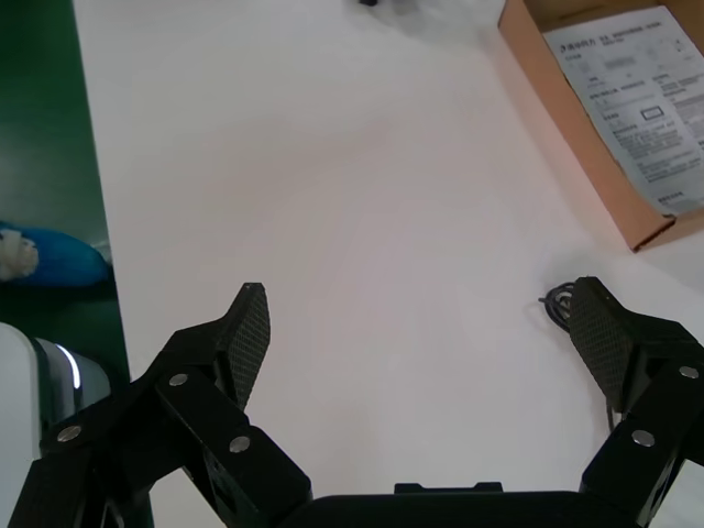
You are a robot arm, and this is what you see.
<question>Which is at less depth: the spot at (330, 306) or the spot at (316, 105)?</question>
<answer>The spot at (330, 306), by the look of it.</answer>
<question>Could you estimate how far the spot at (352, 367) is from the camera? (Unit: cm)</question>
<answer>The spot at (352, 367) sits about 31.5 centimeters away.</answer>
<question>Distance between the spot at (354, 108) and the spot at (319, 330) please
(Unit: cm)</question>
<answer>I'd say 19.0 centimeters.</answer>
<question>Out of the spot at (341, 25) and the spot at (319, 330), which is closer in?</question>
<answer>It looks like the spot at (319, 330) is nearer.</answer>
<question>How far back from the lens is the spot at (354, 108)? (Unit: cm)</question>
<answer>I'd say 39.8 centimeters.</answer>
